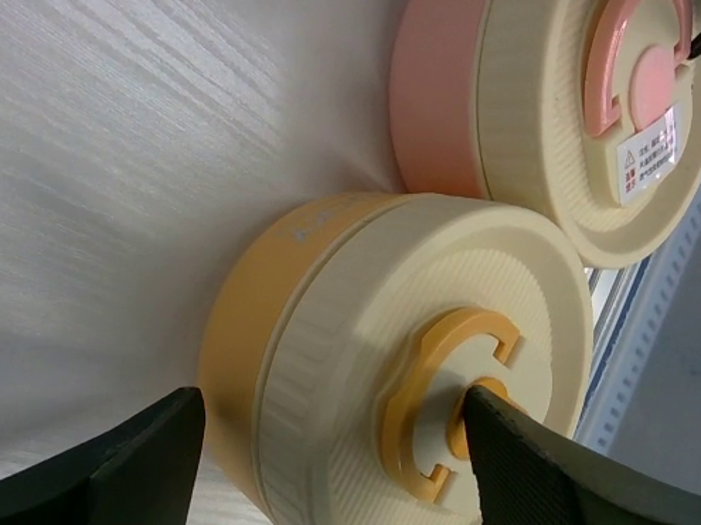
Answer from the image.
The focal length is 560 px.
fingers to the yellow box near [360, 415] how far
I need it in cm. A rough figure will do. 2cm
